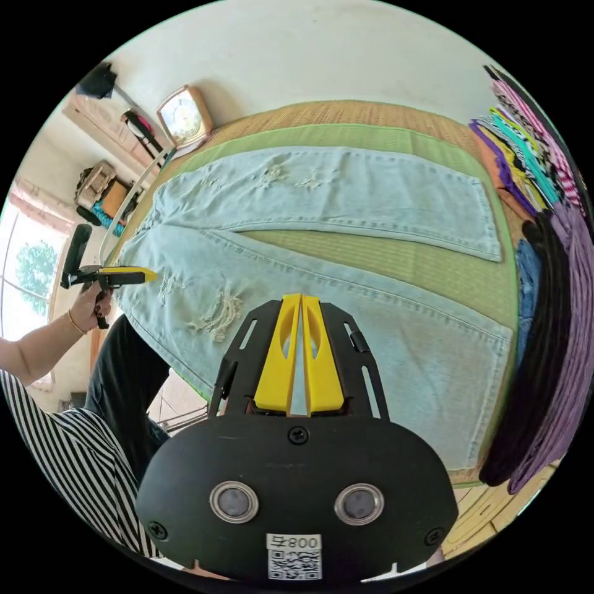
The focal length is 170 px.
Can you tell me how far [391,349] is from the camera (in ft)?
0.539

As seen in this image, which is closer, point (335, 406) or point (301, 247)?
point (335, 406)

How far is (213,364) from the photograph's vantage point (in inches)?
8.53

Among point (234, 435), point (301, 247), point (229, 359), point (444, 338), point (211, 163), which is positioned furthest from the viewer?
point (211, 163)

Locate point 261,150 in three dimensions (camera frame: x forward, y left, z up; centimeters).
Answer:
(32.3, 9.0, 37.1)

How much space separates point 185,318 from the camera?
25.0cm

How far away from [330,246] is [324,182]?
127 mm

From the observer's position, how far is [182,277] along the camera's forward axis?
10.93 inches

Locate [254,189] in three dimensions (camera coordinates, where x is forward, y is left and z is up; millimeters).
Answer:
(286, 84, 215)

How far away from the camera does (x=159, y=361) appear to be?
37.8 cm

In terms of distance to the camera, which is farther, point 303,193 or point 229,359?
point 303,193

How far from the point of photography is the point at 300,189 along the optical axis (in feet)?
0.835

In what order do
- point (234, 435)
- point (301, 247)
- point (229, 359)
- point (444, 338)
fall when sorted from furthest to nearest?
point (301, 247) > point (444, 338) > point (229, 359) > point (234, 435)

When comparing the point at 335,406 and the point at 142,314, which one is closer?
the point at 335,406

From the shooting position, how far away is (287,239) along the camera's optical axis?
0.780 ft

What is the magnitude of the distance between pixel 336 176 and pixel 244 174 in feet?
0.690

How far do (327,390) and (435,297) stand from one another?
182 millimetres

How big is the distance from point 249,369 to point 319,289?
0.492ft

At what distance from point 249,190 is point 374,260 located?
0.271 metres

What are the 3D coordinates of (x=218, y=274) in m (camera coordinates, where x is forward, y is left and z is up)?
(0.258, 0.128, 0.044)

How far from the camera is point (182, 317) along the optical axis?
0.832 feet

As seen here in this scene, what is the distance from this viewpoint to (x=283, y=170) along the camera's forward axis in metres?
0.281

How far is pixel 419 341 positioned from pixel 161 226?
580 millimetres
